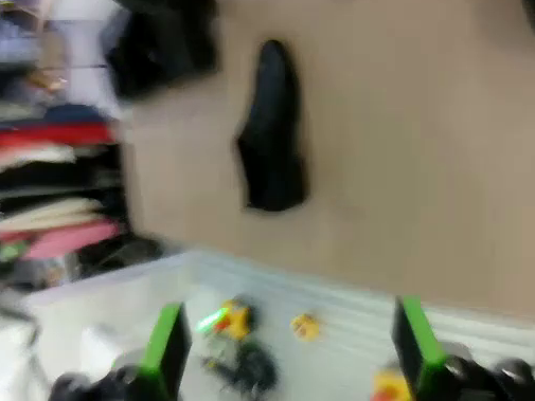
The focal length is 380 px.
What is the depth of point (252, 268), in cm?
96.7
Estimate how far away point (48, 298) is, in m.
1.697
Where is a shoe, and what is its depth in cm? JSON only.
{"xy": [271, 125], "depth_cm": 54.5}
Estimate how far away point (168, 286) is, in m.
2.158
